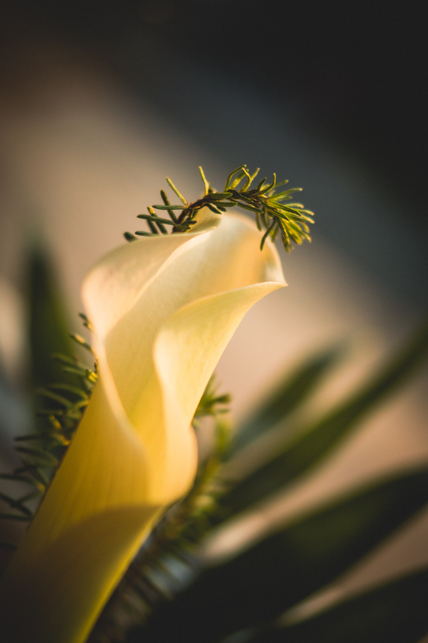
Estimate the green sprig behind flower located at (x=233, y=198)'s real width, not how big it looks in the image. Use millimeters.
24mm, roughly.
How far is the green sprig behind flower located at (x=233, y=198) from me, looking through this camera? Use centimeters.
Estimated at 13.2cm.
